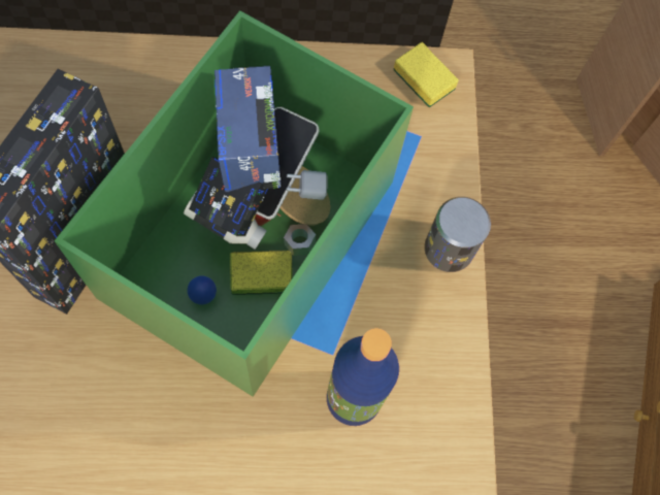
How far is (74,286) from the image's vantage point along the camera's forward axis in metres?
1.113

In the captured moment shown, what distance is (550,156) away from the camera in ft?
7.431

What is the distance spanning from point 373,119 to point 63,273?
45.2 centimetres

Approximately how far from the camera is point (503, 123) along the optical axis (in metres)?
2.295

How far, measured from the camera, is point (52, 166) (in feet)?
2.961

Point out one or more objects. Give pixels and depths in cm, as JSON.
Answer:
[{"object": "box", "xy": [227, 204], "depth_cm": 103.9}, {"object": "can", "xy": [457, 234], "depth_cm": 108.6}, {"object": "bottle", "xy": [362, 377], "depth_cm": 89.6}, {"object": "sponge", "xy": [260, 272], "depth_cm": 113.9}]

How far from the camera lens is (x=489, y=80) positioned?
2.343 m

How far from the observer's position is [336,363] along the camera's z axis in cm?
93.1

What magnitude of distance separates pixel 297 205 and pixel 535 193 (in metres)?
1.238

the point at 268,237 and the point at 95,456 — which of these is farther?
the point at 268,237

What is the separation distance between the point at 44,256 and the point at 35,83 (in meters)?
0.396

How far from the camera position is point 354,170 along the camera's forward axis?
1.231 metres

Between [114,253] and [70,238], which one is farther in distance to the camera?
[114,253]

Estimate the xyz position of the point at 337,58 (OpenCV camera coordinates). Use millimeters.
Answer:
(12, -301, 1305)

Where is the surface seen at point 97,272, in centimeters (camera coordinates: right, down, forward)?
(-27.1, 2.9, 95.7)

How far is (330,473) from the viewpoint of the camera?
1075 millimetres

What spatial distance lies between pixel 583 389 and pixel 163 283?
127.1cm
